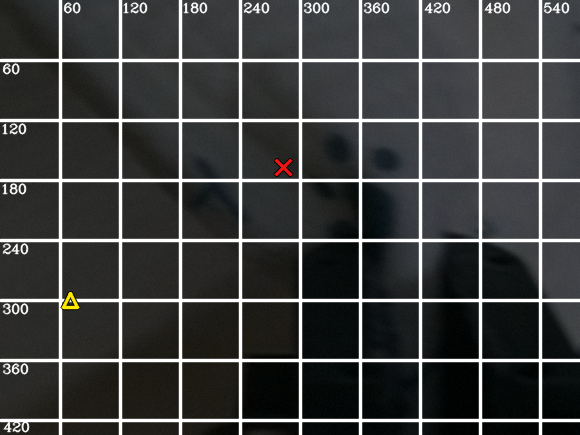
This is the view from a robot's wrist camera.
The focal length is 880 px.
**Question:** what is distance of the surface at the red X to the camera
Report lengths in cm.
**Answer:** Roughly 9.8 cm from the viewpoint.

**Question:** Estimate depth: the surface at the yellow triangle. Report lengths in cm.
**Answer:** Depth: 23.7 cm.

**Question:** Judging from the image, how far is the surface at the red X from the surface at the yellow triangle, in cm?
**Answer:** About 15.4 cm.

